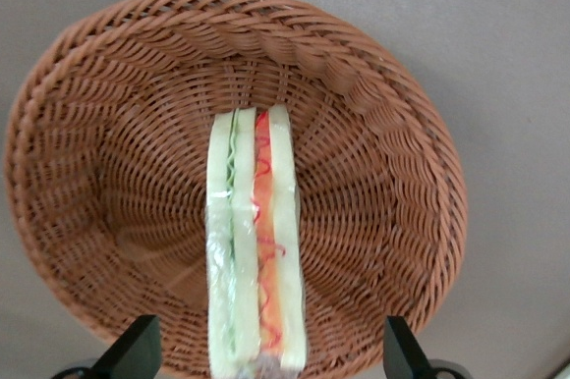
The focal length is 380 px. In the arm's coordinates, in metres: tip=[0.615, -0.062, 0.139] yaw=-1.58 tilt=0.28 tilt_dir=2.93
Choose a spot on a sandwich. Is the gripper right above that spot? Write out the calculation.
Sandwich: pixel (256, 252)
Spot straight below the gripper: (284, 262)
Offset right in the picture: about -0.015 m
Offset up in the picture: about 0.005 m
Picture right, in the arm's axes = (cos(yaw), sin(yaw)) = (cos(-1.58), sin(-1.58)) = (-0.009, -1.000)
Picture up, in the arm's axes = (-sin(yaw), cos(yaw)) = (1.000, -0.009)
Move = offset right * picture right + offset up * picture up = -0.015 * (-0.009, -1.000) + 0.005 * (1.000, -0.009) = (0.005, 0.015) m
Goal = tip + move = (0.615, -0.062) + (0.005, 0.015) = (0.620, -0.047) m
Length of the move = sqrt(0.005^2 + 0.015^2) = 0.016 m
Lined up (within 0.02 m)? 0.016 < 0.02, so yes
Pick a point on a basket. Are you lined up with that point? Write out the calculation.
Basket: pixel (379, 164)
Spot straight below the gripper: (284, 262)
Offset right in the picture: about 0.059 m
Offset up in the picture: about 0.028 m
Picture right, in the arm's axes = (cos(yaw), sin(yaw)) = (cos(-1.58), sin(-1.58)) = (-0.009, -1.000)
Picture up, in the arm's axes = (-sin(yaw), cos(yaw)) = (1.000, -0.009)
Move = offset right * picture right + offset up * picture up = 0.059 * (-0.009, -1.000) + 0.028 * (1.000, -0.009) = (0.027, -0.059) m
Goal = tip + move = (0.615, -0.062) + (0.027, -0.059) = (0.642, -0.121) m
Length of the move = sqrt(0.027^2 + (-0.059)^2) = 0.065 m
Lined up (within 0.02 m)? 0.065 >= 0.02, so no
